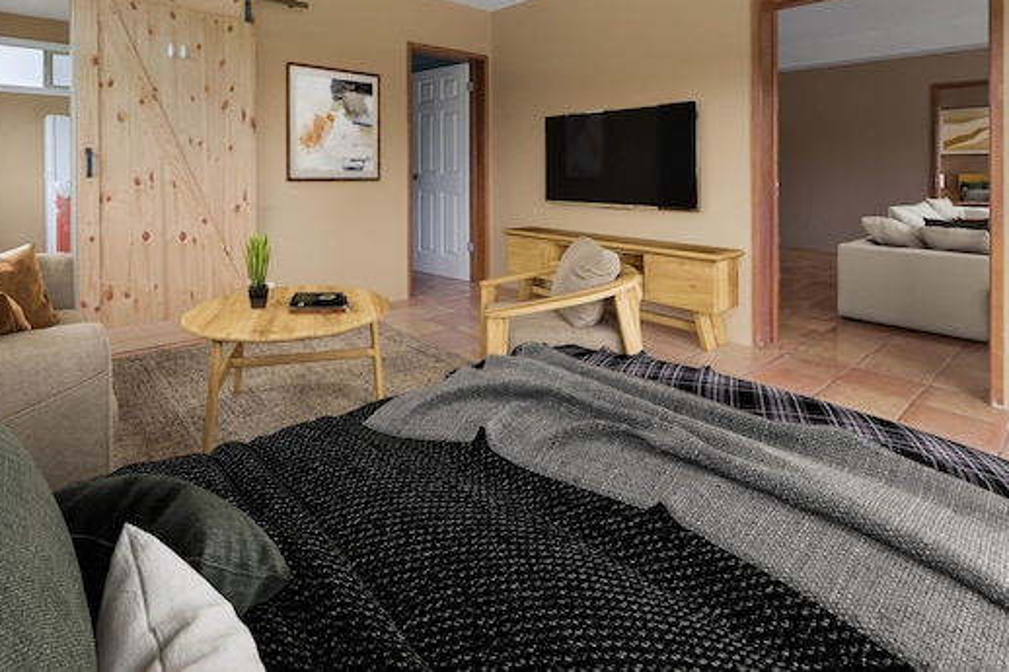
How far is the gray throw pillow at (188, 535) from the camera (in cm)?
76.6
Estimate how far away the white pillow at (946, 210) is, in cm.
607.6
